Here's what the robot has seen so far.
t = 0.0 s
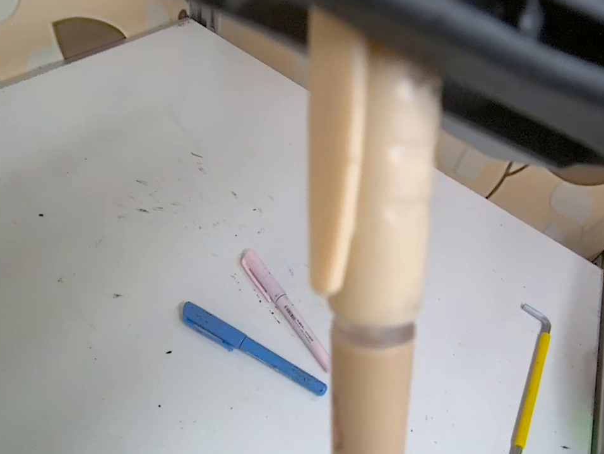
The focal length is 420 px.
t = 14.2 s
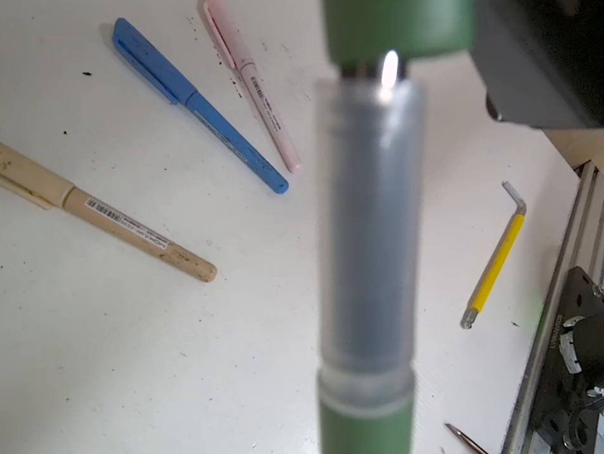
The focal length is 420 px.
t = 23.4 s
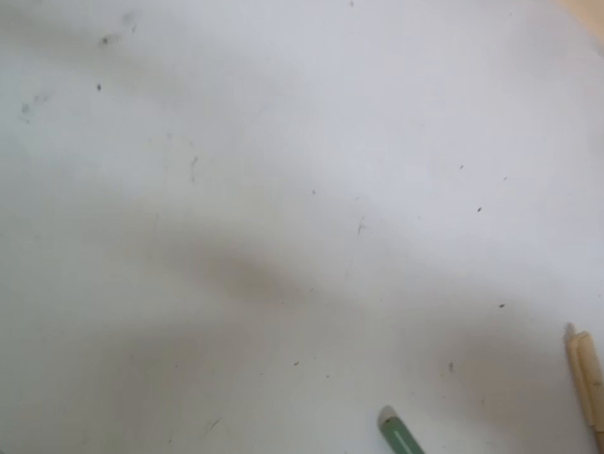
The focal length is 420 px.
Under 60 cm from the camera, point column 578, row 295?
yes
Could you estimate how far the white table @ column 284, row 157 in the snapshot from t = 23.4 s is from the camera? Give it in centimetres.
approx. 20.6 cm
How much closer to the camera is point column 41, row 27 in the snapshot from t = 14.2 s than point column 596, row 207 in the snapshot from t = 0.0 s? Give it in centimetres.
27.8 cm
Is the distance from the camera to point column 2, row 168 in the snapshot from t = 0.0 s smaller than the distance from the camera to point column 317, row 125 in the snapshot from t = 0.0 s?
no
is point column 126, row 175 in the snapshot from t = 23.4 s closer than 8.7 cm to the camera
no
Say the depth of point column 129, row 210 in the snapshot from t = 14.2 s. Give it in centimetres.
approx. 25.6 cm
